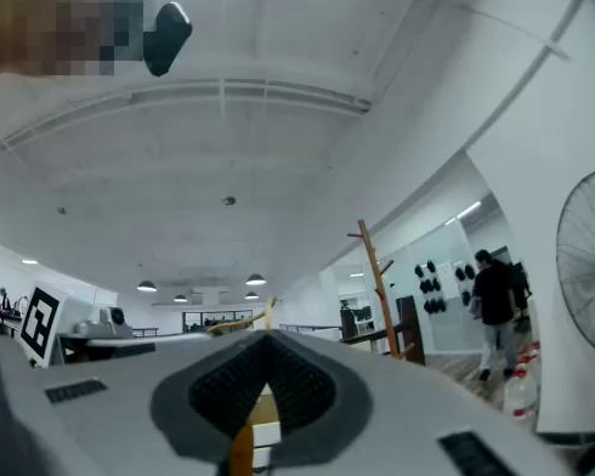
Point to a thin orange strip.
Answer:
(242, 464)

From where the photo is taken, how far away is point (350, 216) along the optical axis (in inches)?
105.80

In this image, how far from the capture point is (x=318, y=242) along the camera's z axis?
3736 millimetres

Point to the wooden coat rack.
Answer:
[377,275]

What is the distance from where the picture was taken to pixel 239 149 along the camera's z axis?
2.49 metres

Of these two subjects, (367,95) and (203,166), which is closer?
(367,95)

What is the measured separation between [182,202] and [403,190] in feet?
11.72

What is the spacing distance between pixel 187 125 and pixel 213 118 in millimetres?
368

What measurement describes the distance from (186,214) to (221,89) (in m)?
2.86

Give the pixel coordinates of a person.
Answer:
(493, 289)

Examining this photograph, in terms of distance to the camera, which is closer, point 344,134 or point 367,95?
point 367,95

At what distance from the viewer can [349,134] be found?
8.129ft

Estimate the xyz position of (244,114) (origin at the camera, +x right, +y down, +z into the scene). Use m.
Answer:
(-0.630, -1.581, 1.998)

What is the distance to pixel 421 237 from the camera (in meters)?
3.52

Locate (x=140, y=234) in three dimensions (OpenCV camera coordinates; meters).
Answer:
(-3.822, -0.072, 3.498)

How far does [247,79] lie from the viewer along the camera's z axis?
1466mm

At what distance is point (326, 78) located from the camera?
5.280 ft

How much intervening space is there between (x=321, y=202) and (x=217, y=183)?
1962 mm

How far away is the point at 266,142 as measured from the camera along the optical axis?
2.49 m

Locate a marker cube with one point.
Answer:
[39,326]
